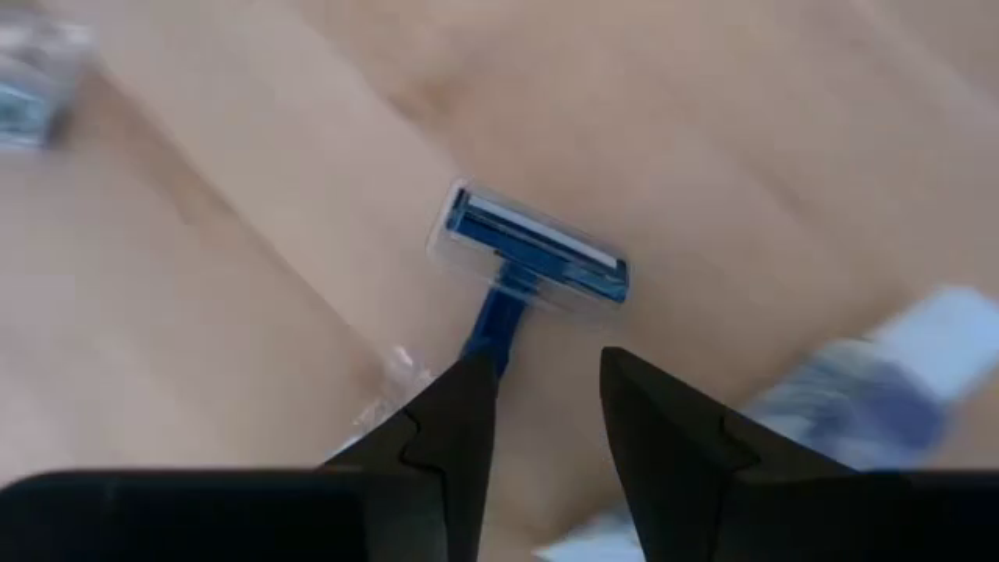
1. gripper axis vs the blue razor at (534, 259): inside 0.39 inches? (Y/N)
N.
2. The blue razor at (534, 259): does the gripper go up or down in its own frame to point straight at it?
Up.
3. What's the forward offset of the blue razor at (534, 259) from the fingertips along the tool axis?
13 millimeters.
